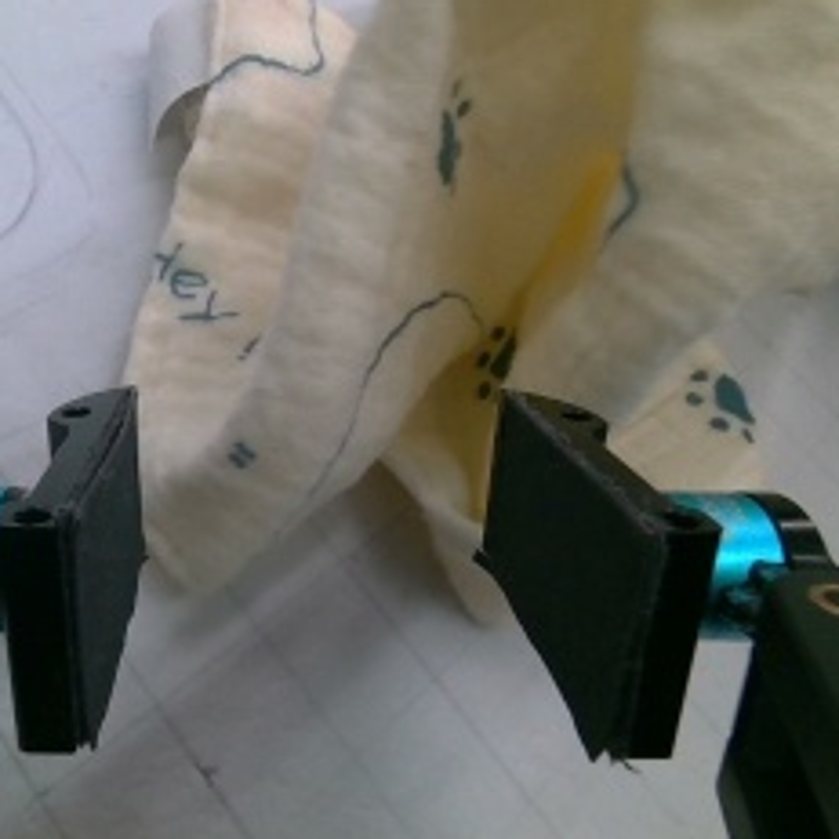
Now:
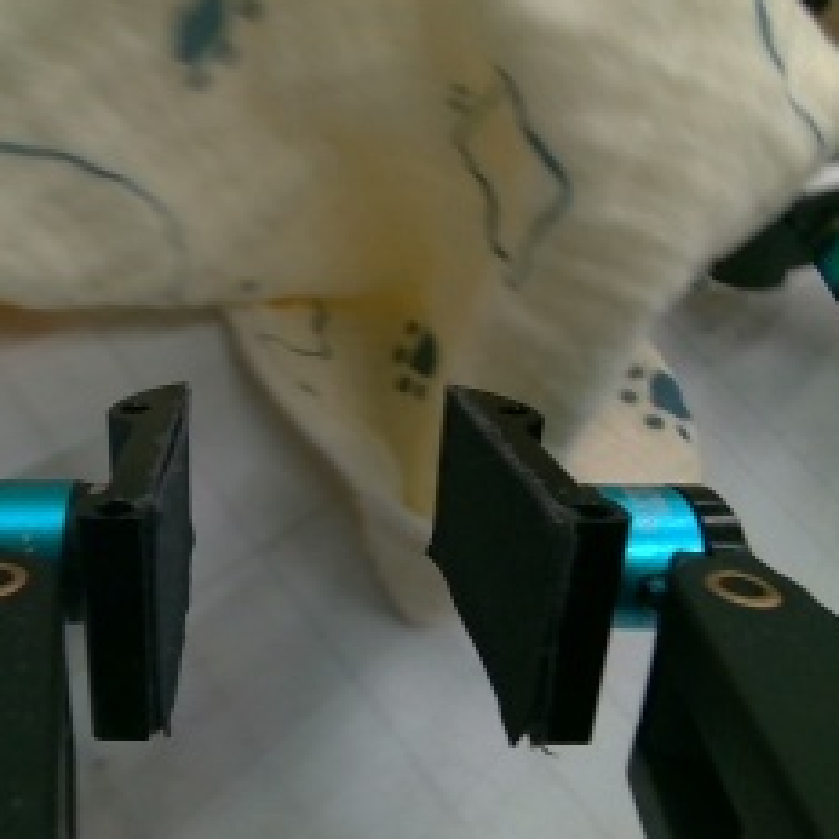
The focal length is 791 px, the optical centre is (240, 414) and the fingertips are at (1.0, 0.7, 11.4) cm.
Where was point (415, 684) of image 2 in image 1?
[491, 684]
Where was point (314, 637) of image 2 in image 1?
[397, 642]
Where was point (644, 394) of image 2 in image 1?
[709, 397]
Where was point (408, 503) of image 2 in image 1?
[471, 511]
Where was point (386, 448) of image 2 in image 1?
[450, 457]
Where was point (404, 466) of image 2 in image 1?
[470, 474]
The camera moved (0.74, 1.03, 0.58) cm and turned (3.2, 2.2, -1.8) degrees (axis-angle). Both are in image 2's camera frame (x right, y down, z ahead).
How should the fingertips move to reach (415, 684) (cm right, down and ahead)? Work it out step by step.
Match in image 1: (491, 684)
Lens distortion: small
With the camera's turn undone = (491, 684) rotated by (-3.2, -2.2, 1.8) degrees = (454, 738)
Disparity in y = 738 - 684 = 54 px
Pixels from centre = 738 - 414 = 324 px
Depth = (focal length * move down - pixels from centre * move ahead) / disparity = (791 * 1.03 - 324 * 0.58) / 54 = (814.73 - 187.92) / 54 = 626.81 / 54 = 11.6 cm
Right of the camera = (x - centre x) * depth / focal length = (415 - 240) * 11.6 / 791 = 2.6 cm
Down from the camera = (y - centre y) * depth / focal length = (684 - 414) * 11.6 / 791 = 4.0 cm
Offset = (right, down, depth) - fingertips = (2.6, 4.0, 11.6) - (1.0, 0.7, 11.4) = (1.6, 3.3, 0.2) cm
Between the fingers? no
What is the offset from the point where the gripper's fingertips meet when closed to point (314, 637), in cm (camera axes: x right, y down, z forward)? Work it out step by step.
Match in image 1: (397, 642)
Lens distortion: small
With the camera's turn undone = (397, 642) rotated by (-3.2, -2.2, 1.8) degrees = (360, 693)
Disparity in y = 693 - 637 = 56 px
Pixels from centre = 693 - 414 = 279 px
Depth = (focal length * move down - pixels from centre * move ahead) / disparity = (791 * 1.03 - 279 * 0.58) / 56 = (814.73 - 161.82) / 56 = 652.91 / 56 = 11.7 cm
Right of the camera = (x - centre x) * depth / focal length = (314 - 240) * 11.7 / 791 = 1.1 cm
Down from the camera = (y - centre y) * depth / focal length = (637 - 414) * 11.7 / 791 = 3.3 cm
Offset = (right, down, depth) - fingertips = (1.1, 3.3, 11.7) - (1.0, 0.7, 11.4) = (0.1, 2.6, 0.3) cm
Between the fingers? no
